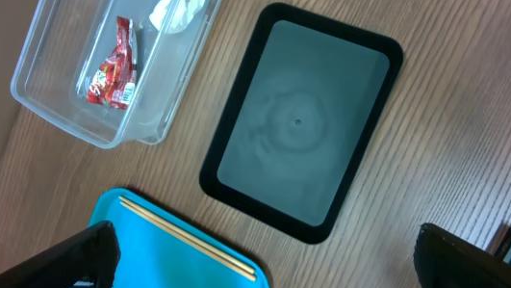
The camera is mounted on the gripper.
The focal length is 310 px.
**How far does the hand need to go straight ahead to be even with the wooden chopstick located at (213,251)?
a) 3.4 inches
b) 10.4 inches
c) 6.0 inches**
b

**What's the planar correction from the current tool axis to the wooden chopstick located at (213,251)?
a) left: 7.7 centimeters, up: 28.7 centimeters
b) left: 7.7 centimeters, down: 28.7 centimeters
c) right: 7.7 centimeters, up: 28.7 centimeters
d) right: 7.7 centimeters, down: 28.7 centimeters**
b

